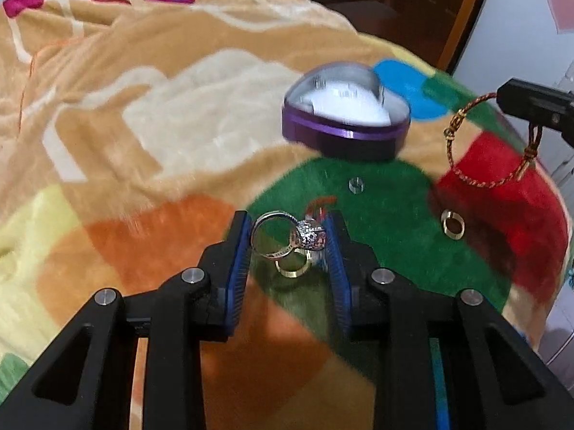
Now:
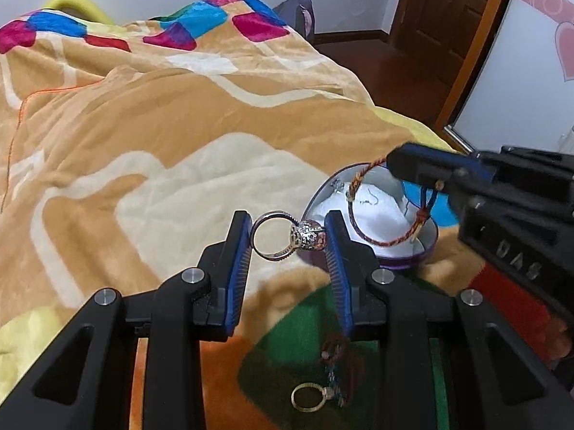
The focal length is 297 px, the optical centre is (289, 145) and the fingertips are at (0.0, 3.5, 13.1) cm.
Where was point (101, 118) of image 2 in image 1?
[108, 47]
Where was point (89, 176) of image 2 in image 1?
[98, 91]
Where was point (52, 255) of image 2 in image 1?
[62, 153]
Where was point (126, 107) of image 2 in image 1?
[130, 37]
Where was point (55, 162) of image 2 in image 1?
[66, 88]
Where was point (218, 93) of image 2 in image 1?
[213, 21]
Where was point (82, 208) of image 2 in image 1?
[91, 115]
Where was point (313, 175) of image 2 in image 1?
[297, 77]
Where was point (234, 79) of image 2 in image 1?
[228, 13]
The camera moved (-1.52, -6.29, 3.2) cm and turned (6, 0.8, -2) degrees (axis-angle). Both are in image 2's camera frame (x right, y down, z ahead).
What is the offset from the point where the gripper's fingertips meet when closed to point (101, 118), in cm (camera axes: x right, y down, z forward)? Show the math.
Match in image 1: (108, 47)
Lens distortion: too large to triangulate
Estimated depth ≈ 25.4 cm
Right of the camera ≈ -18.9 cm
Down from the camera ≈ -2.7 cm
From the fingertips = (right, down, depth) - fingertips = (-18.9, -2.7, 25.4) - (0.0, 3.5, 13.1) = (-18.9, -6.2, 12.3) cm
Is that point where the fingertips would close? no
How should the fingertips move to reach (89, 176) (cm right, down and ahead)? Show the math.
Match in image 1: (98, 91)
Lens distortion: too large to triangulate
Estimated depth ≈ 22.2 cm
Right of the camera ≈ -18.0 cm
Down from the camera ≈ 2.8 cm
From the fingertips = (right, down, depth) - fingertips = (-18.0, 2.8, 22.2) - (0.0, 3.5, 13.1) = (-18.0, -0.7, 9.1) cm
Is that point where the fingertips would close? no
